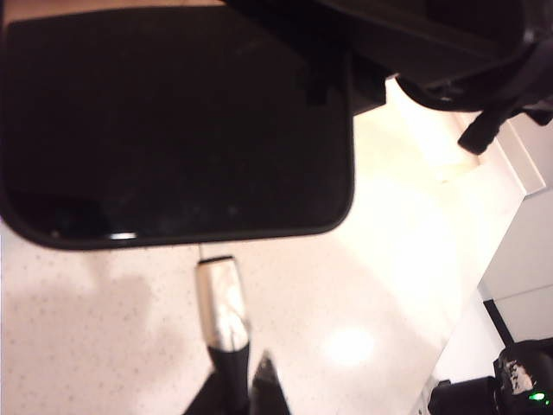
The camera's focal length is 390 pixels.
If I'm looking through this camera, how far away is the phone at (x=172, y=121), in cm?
Somewhere near 8.1 centimeters.
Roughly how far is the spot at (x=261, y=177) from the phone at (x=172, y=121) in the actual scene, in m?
~0.023 meters
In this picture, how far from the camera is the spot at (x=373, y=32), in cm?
About 9.4 centimeters.
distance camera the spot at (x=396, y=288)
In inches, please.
It's 13.4 inches away.
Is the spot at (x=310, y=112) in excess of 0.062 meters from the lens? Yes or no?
Yes
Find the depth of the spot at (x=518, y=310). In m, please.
It's 2.185 meters away.
